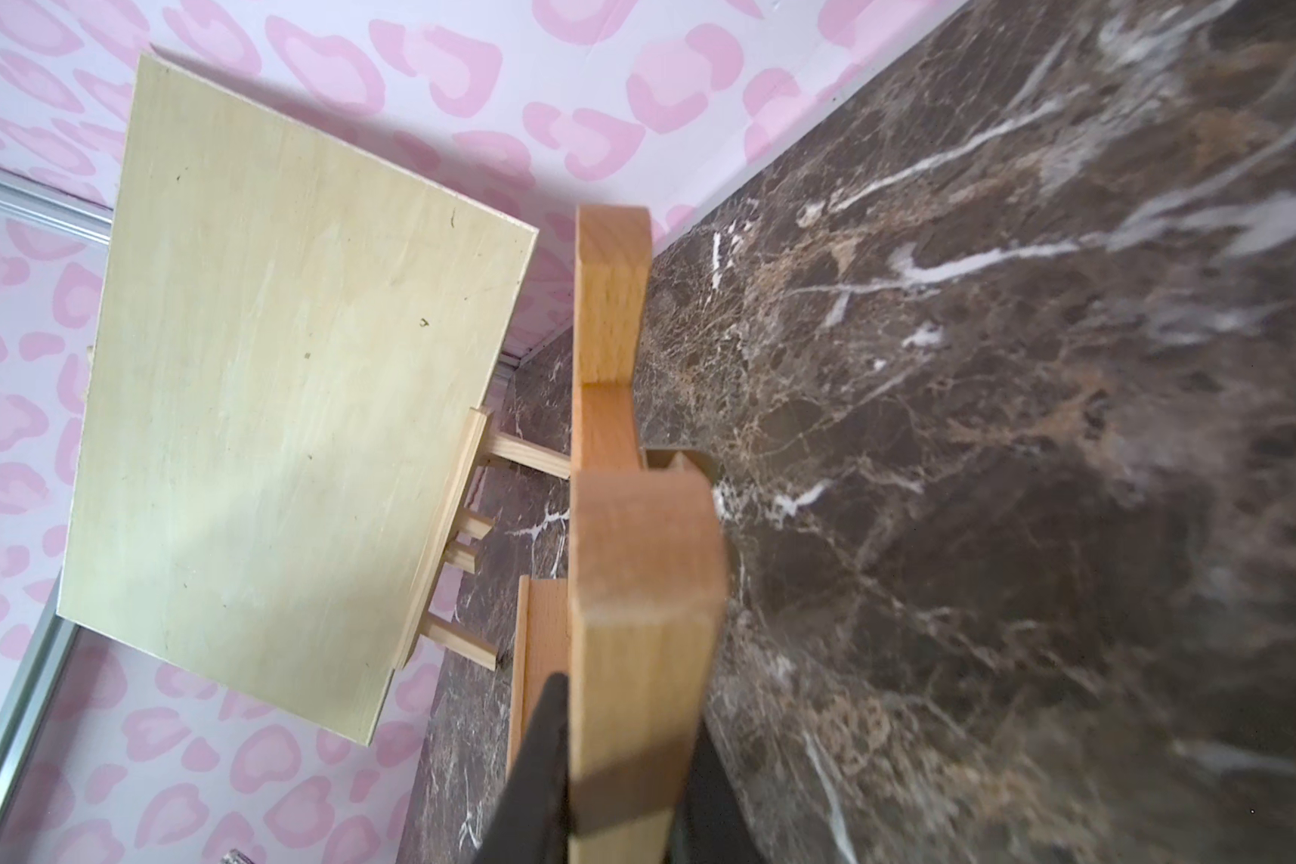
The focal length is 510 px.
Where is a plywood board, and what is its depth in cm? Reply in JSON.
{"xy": [310, 289], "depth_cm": 37.3}
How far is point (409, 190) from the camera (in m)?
0.354
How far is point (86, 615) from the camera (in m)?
0.446
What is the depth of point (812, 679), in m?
0.170
